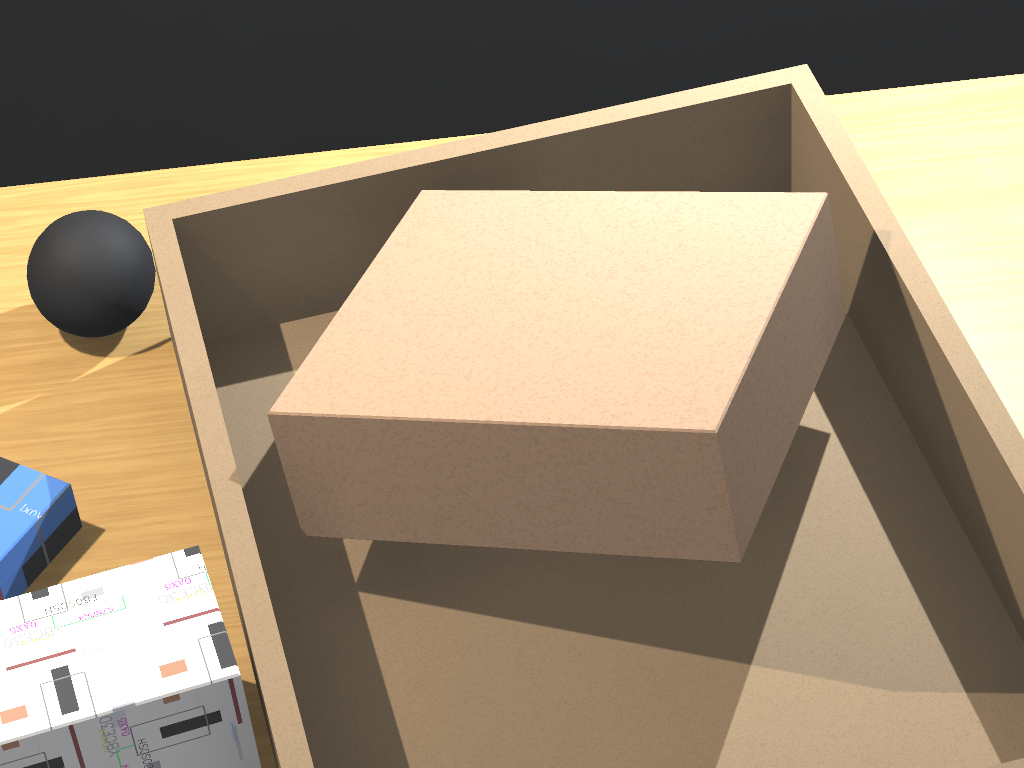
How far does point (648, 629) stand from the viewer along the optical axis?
1037 mm

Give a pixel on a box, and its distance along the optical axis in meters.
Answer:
(567, 372), 0.997 meters

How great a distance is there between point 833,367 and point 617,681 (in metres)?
0.195

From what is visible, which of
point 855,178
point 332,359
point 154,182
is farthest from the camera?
point 154,182

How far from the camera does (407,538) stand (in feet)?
3.374

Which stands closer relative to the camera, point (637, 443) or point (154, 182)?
point (637, 443)

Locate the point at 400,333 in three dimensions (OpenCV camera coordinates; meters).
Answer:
(-0.044, -0.020, 1.044)

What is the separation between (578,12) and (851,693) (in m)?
0.622

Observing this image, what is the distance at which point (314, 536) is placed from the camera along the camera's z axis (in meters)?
1.046

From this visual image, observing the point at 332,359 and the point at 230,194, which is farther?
the point at 230,194

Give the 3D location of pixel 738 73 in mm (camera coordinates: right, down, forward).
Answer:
(134, -184, 1565)

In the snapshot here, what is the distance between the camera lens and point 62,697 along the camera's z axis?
938 mm

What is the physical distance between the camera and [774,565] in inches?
41.61

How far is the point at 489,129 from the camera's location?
1.577 metres

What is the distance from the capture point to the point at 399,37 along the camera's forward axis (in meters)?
1.526

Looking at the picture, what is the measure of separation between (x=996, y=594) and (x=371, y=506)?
248 mm

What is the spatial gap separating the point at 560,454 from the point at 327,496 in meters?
0.106

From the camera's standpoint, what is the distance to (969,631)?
1025mm
